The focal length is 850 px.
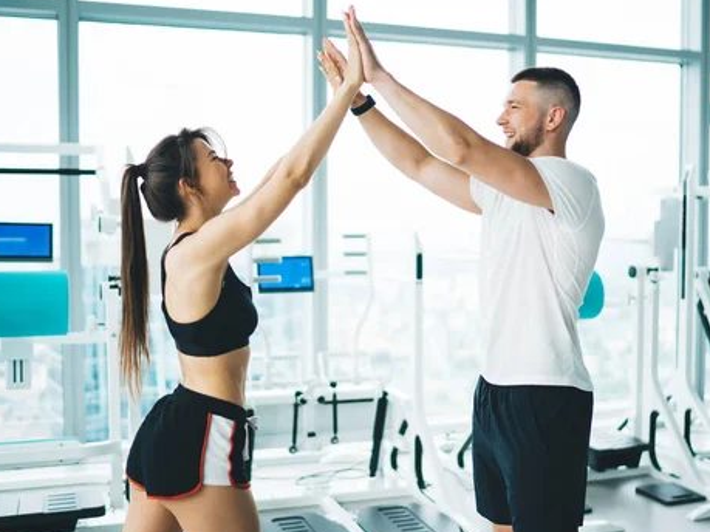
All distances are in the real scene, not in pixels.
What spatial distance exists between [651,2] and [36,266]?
15.2 ft

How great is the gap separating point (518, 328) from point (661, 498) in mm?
2473

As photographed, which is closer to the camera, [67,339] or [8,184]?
[67,339]

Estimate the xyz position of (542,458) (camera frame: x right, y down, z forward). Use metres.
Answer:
(0.45, 0.47, 2.04)

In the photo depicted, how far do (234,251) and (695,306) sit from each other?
343 cm

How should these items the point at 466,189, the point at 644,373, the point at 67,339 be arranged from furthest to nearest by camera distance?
1. the point at 644,373
2. the point at 67,339
3. the point at 466,189

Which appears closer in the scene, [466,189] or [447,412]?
[466,189]

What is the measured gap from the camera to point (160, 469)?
1934 mm

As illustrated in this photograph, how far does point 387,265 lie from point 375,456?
1032 millimetres

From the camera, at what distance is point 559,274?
6.96ft

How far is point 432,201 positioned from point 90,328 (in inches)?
103

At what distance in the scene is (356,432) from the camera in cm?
552

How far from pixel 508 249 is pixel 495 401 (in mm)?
388

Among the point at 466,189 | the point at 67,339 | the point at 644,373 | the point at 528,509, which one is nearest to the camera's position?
the point at 528,509

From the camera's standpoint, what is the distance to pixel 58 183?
16.7 feet

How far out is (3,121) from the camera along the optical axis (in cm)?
505

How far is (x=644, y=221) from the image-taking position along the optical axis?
20.7 ft

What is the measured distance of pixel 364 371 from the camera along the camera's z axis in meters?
5.69

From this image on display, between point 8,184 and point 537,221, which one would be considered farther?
point 8,184

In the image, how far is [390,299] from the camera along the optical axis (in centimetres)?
571

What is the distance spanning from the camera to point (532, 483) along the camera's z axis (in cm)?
204

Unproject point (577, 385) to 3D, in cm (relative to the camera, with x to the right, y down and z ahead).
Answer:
(56, 30, 211)

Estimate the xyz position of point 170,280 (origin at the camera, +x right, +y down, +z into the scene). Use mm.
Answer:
(-432, 35, 2028)
